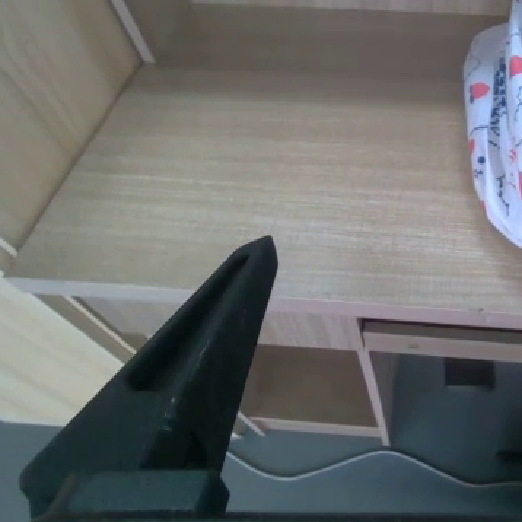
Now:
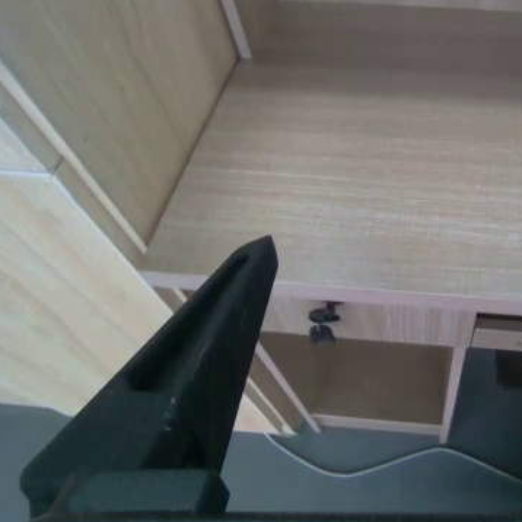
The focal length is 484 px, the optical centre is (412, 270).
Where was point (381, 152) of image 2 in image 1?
[268, 156]
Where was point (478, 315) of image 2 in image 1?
[362, 320]
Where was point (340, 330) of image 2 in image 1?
hidden
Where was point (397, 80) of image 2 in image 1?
[297, 84]
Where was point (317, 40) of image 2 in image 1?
[223, 43]
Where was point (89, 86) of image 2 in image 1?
out of view
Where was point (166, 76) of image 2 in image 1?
[40, 81]
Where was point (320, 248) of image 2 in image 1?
[190, 253]
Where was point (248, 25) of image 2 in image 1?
[148, 29]
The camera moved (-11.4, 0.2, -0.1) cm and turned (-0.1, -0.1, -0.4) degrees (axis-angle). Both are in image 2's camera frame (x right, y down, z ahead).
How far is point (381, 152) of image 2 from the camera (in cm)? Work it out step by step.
Same point in image 1: (268, 156)
Lens distortion: small
Corrected for the turn = (268, 156) rotated by (0.1, 0.1, 0.4) degrees = (270, 154)
Disparity in x = 270 - 381 = -111 px
Pixels from centre = 270 - 412 = -142 px
Depth = (focal length × move right - pixels from centre × move ahead) / disparity = (484 × (-11.4) - (-142) × (-0.1)) / (-111) = (-5517.6 - 14.2) / (-111) = -5531.8 / (-111) = 49.8 cm
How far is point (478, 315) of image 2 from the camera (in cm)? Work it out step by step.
Same point in image 1: (362, 320)
Lens distortion: small
Corrected for the turn = (362, 320) rotated by (0.1, 0.1, 0.4) degrees = (363, 319)
Disparity in x = 363 - 478 = -115 px
Pixels from centre = 363 - 412 = -49 px
Depth = (focal length × move right - pixels from centre × move ahead) / disparity = (484 × (-11.4) - (-49) × (-0.1)) / (-115) = (-5517.6 - 4.9) / (-115) = -5522.5 / (-115) = 48.0 cm
